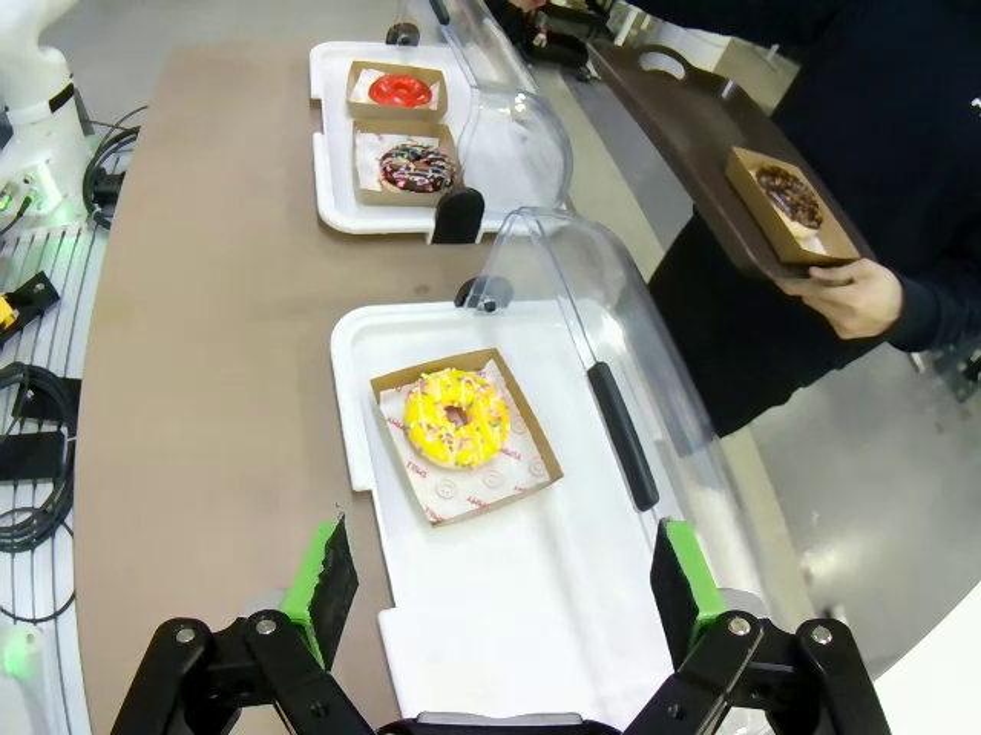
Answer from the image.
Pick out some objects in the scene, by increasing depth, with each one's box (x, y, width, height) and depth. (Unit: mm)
- clear plastic dome lid: [461, 208, 318, 400], 408 mm
- cardboard donut box: [725, 147, 136, 119], 424 mm
- white plastic tray: [331, 303, 342, 423], 443 mm
- chocolate sprinkle donut: [756, 165, 67, 65], 445 mm
- cardboard donut box: [371, 348, 193, 177], 467 mm
- yellow frosted donut: [405, 369, 104, 100], 489 mm
- white plastic tray: [310, 43, 193, 191], 594 mm
- chocolate sprinkle donut: [380, 142, 75, 51], 620 mm
- clear plastic dome lid: [392, 0, 180, 216], 669 mm
- cardboard donut box: [346, 60, 117, 147], 685 mm
- red glazed donut: [369, 75, 63, 32], 725 mm

